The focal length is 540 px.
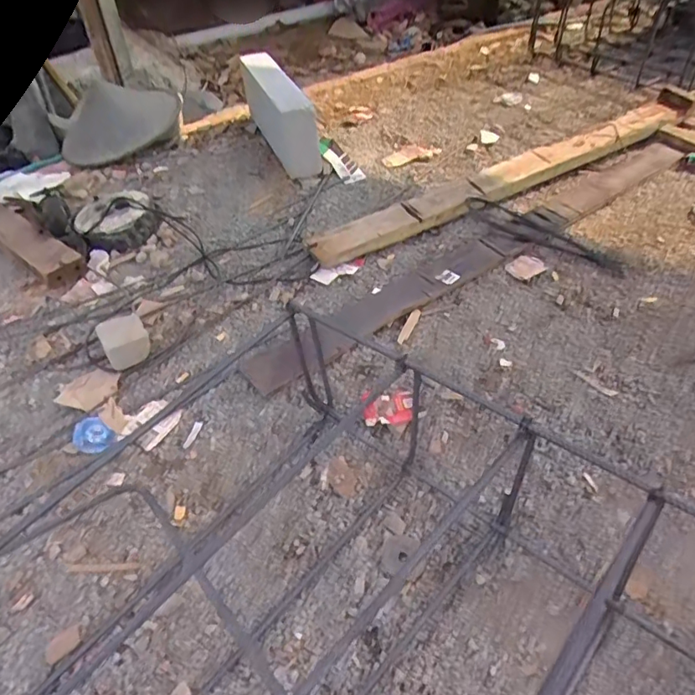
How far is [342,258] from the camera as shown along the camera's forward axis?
4.172 feet

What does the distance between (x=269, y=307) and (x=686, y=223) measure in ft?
3.614

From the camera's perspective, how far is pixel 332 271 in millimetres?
1252

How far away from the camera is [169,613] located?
0.753 m

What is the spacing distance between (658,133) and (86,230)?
1708mm

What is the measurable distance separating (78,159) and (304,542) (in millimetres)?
1607

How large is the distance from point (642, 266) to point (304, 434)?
92.3cm

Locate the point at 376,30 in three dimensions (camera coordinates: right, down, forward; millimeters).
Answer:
(127, -1397, 2380)

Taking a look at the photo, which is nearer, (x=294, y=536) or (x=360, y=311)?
(x=294, y=536)

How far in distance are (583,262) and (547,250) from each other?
90 mm

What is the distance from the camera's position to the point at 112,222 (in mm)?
1307

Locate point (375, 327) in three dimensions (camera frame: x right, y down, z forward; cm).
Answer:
(6.1, -4.3, 116.8)

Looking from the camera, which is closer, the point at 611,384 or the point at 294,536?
the point at 294,536

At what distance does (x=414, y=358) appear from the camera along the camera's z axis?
108.6 cm

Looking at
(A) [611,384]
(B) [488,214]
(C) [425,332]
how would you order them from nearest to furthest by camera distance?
(A) [611,384] → (C) [425,332] → (B) [488,214]

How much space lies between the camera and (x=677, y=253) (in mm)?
1318

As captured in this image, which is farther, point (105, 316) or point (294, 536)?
point (105, 316)

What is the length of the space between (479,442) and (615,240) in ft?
2.498

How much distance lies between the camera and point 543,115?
171.6cm

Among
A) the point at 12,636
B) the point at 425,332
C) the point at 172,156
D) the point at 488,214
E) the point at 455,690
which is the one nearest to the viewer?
the point at 455,690

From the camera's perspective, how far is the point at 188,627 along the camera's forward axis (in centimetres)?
73.9

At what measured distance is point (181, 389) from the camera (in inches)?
41.37

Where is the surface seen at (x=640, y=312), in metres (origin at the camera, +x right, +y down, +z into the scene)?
(0.630, -0.075, 1.158)
